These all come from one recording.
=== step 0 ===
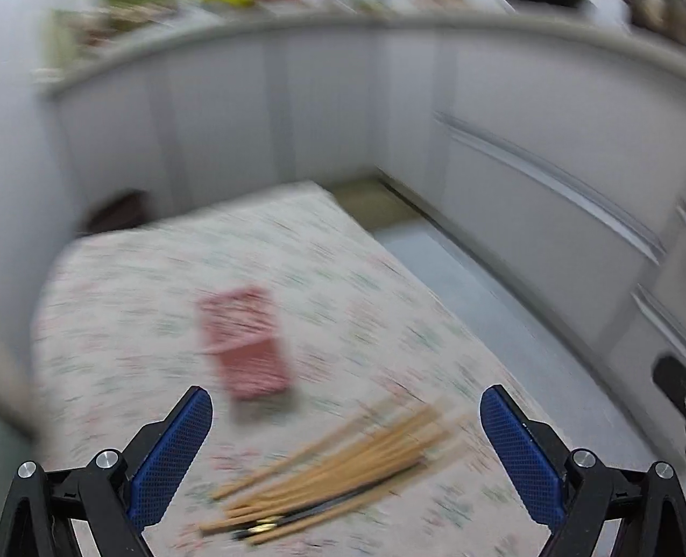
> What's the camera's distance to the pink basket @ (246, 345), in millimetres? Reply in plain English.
293 millimetres.
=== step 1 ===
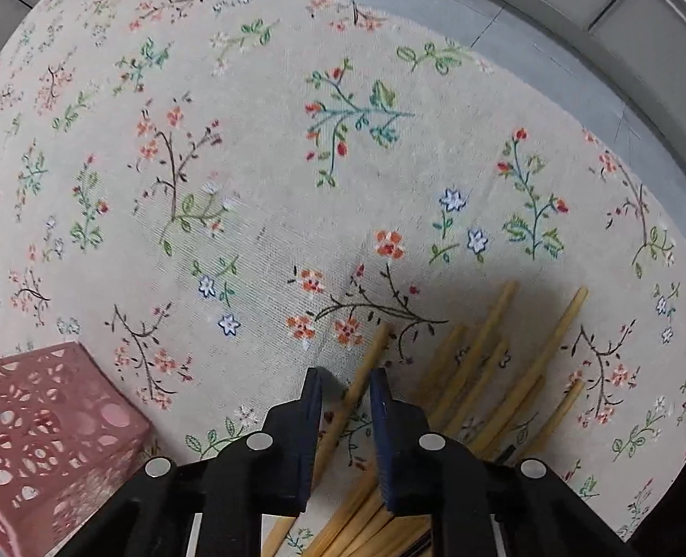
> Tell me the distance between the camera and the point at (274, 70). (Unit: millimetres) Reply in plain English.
Maybe 123 millimetres.
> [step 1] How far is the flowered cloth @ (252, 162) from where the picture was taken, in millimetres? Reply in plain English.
Looks like 124 millimetres.
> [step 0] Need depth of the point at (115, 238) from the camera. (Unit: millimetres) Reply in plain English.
576 millimetres, roughly.
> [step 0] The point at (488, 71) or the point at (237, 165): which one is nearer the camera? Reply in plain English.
The point at (488, 71), by the look of it.
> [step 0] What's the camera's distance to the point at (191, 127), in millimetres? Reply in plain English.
It's about 951 millimetres away.
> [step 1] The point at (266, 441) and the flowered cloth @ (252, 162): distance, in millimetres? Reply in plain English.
They're about 102 millimetres apart.
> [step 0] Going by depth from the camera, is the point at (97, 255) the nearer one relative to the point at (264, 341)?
Nope
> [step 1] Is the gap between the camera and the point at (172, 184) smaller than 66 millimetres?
Nope
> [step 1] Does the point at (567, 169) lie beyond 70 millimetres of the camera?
Yep
